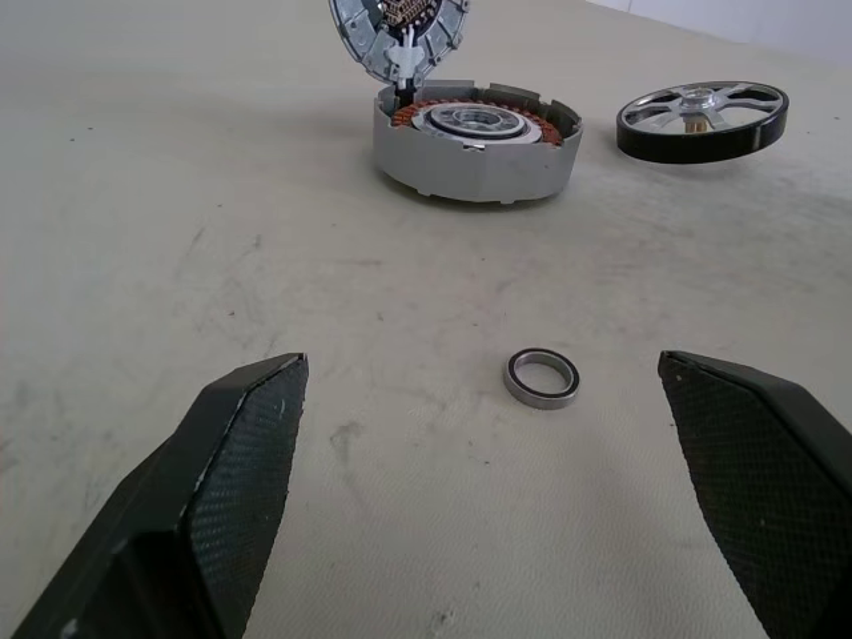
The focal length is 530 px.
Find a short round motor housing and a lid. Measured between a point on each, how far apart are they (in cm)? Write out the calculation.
Short round motor housing: at (439, 165), depth ~ 21.2 cm
Lid: at (401, 39), depth ~ 23.8 cm
Offset across the image ~ 6.9 cm
Depth offset = 23.8 - 21.2 = 2.6 cm
Distance = sqrt(offset across the image**2 + depth offset**2) = sqrt(6.9**2 + 2.6**2) = 7.4 cm
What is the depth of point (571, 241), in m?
0.206
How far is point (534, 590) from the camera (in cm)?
10.0
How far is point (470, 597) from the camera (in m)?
0.098
